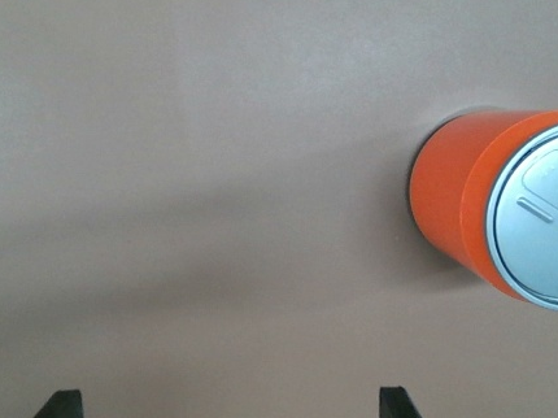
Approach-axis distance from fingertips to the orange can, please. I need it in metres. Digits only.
0.260

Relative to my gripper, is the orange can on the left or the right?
right

